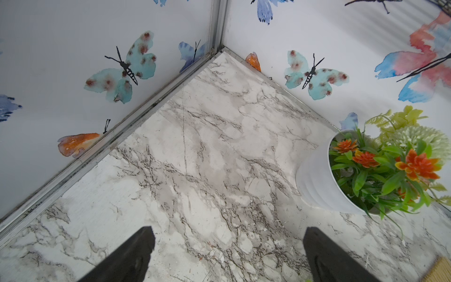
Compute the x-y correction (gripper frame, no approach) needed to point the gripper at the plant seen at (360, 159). right: 0.182 m, down: 0.027 m
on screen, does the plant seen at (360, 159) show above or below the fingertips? above
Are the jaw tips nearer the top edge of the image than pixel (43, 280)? yes
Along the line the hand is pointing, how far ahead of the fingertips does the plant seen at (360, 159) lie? 0.121 m
